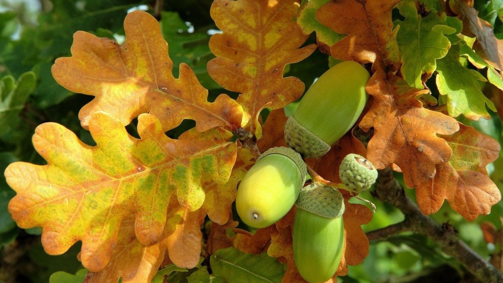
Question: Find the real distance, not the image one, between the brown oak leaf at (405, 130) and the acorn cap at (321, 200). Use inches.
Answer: 1.4 inches

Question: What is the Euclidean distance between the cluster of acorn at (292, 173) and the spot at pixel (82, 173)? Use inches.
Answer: 2.6 inches

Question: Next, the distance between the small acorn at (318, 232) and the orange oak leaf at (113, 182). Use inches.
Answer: 2.6 inches

